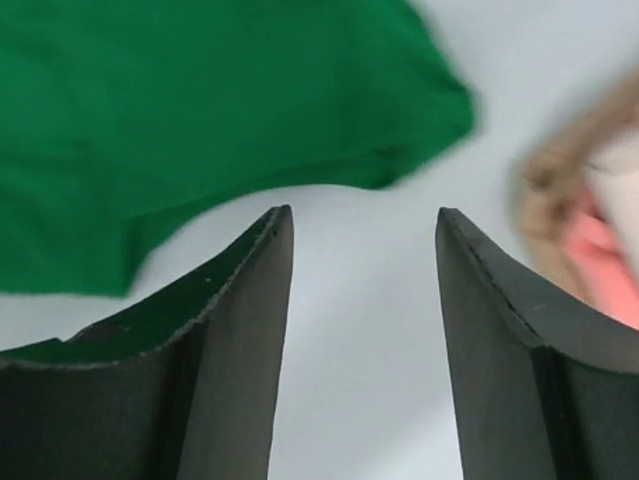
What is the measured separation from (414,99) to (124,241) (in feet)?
0.565

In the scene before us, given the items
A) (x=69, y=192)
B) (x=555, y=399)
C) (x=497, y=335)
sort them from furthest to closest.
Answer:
(x=69, y=192)
(x=497, y=335)
(x=555, y=399)

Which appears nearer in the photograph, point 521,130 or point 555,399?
point 555,399

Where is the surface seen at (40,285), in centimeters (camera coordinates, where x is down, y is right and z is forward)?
(2.1, -13.5, 29.0)

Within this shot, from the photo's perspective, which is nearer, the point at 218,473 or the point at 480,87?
the point at 218,473

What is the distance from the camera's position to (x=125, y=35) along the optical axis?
0.958 feet

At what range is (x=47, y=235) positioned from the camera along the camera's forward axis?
0.288 meters

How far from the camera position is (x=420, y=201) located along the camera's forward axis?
12.96 inches

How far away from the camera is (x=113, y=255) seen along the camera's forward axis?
0.296 m

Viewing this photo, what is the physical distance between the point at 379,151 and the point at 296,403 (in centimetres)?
15.1

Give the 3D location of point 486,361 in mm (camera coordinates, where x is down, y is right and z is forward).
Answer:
(20, 28, 93)

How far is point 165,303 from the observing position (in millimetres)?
83

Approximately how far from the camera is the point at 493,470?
9.1 cm

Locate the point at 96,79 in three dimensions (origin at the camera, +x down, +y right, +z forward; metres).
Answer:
(-0.080, -0.110, 0.289)

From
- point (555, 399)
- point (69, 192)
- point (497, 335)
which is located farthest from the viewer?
point (69, 192)

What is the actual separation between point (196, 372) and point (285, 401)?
0.863 ft

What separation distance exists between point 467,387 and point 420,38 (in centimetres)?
25.1

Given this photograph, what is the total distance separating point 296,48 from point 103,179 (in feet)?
0.398

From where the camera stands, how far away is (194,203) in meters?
0.305

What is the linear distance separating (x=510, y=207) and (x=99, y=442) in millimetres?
323

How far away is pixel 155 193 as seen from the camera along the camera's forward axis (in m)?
0.298

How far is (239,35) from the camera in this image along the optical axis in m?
0.304
